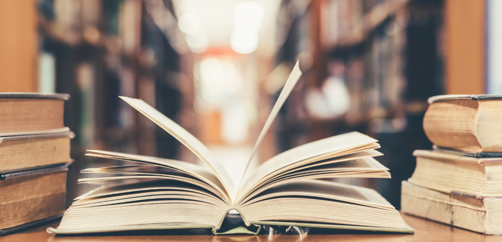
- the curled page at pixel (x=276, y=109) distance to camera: 378 millimeters
